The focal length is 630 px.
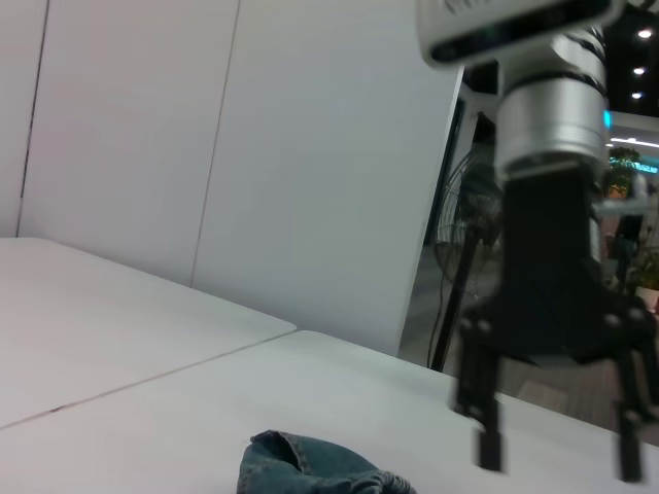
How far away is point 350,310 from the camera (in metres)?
1.00

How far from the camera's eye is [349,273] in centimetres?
99.6

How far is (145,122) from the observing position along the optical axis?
1.14 meters

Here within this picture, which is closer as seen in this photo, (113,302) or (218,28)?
(113,302)

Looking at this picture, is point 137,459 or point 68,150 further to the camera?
point 68,150

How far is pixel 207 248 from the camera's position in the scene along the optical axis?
1095 mm

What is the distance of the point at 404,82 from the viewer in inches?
37.73

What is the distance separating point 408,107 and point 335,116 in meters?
0.12

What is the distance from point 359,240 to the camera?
38.90 inches

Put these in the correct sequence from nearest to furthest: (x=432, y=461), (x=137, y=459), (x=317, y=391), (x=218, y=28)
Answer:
(x=137, y=459), (x=432, y=461), (x=317, y=391), (x=218, y=28)

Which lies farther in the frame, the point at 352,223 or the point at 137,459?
the point at 352,223

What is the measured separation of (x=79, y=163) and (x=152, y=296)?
37.8 centimetres

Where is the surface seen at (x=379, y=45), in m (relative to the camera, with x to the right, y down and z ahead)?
(0.087, -0.316, 0.972)

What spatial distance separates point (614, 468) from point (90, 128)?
3.312ft

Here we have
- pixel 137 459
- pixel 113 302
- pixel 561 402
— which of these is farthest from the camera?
pixel 561 402

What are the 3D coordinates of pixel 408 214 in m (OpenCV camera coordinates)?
(0.131, -0.055, 0.959)

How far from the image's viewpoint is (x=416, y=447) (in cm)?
62.0

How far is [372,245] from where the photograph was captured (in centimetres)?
98.1

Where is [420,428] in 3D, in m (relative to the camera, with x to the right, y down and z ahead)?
(0.104, 0.190, 0.670)

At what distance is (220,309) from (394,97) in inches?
16.70

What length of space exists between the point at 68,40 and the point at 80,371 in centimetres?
78.4

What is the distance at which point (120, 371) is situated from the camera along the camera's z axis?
25.94 inches

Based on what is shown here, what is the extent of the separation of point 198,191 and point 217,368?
18.09 inches
